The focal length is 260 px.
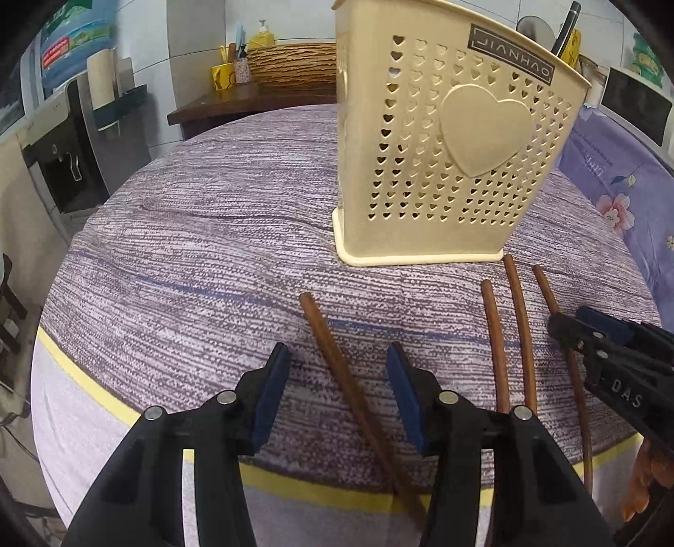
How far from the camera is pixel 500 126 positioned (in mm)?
92

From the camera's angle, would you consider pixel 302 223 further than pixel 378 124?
Yes

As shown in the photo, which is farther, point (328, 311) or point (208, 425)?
point (328, 311)

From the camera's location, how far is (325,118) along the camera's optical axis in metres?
0.37

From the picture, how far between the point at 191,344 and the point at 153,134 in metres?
0.89

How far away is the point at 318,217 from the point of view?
0.638 ft

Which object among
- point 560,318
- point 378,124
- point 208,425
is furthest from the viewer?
point 560,318

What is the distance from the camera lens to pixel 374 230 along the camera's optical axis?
5.80 inches

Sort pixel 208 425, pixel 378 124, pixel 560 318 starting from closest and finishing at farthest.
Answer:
pixel 208 425 < pixel 378 124 < pixel 560 318

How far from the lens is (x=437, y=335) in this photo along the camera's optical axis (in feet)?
0.44

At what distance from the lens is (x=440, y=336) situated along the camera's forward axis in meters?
0.14

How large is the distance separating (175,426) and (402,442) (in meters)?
0.10

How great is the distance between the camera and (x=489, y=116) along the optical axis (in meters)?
0.09

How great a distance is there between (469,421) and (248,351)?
10.7cm

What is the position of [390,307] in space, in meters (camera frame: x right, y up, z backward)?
(0.030, -0.020, -0.146)

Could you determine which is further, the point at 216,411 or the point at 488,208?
the point at 488,208

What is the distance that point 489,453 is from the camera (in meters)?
0.09

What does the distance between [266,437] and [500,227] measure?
0.587 feet

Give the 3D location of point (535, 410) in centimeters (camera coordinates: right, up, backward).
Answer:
(11.2, -7.6, -9.9)

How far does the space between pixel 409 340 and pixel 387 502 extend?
3.37 inches

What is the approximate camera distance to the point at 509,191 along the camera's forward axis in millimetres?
127

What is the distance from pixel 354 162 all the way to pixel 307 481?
0.481 feet

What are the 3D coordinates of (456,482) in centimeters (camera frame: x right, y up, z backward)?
(2.8, -4.9, -4.1)
